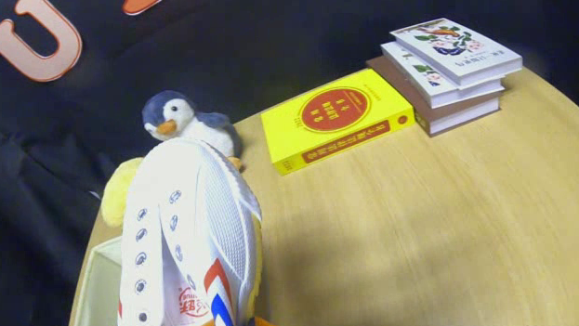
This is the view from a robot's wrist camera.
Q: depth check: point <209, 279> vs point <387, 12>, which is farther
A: point <387, 12>
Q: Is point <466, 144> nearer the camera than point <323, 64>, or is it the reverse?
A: point <466, 144>
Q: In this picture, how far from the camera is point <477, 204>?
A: 36.1 cm
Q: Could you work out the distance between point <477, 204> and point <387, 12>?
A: 56.2 cm
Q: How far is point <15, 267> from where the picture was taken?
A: 61.7 cm
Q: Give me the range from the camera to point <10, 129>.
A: 70.9 cm
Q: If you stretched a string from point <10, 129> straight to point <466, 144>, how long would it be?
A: 124.9 cm
